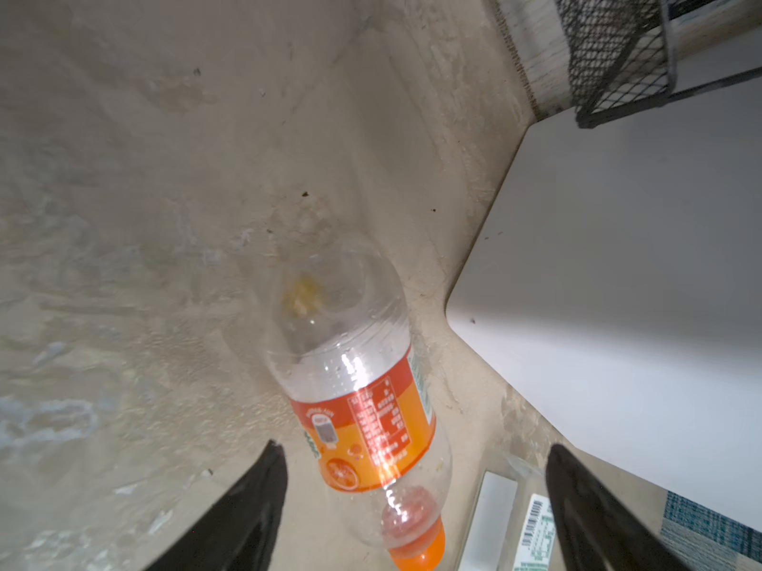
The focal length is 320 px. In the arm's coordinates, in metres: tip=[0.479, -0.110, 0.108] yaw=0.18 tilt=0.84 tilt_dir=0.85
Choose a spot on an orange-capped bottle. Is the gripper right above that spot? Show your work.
Orange-capped bottle: pixel (359, 396)
Where the gripper would land: (357, 425)
Gap right in the picture ≈ 0.001 m
Gap up in the picture ≈ 0.011 m
Picture right, in the arm's axes = (cos(yaw), sin(yaw)) = (cos(0.18), sin(0.18)) = (0.984, 0.179)
Picture up, in the arm's axes = (-sin(yaw), cos(yaw)) = (-0.179, 0.984)
Move = gap right * picture right + gap up * picture up = 0.001 * (0.984, 0.179) + 0.011 * (-0.179, 0.984) = (-0.001, 0.011) m
New position = tip + move = (0.479, -0.110) + (-0.001, 0.011) = (0.478, -0.099) m
Length of the move = sqrt((-0.001)^2 + 0.011^2) = 0.011 m
Lined up (within 0.02 m)? 0.011 < 0.02, so yes
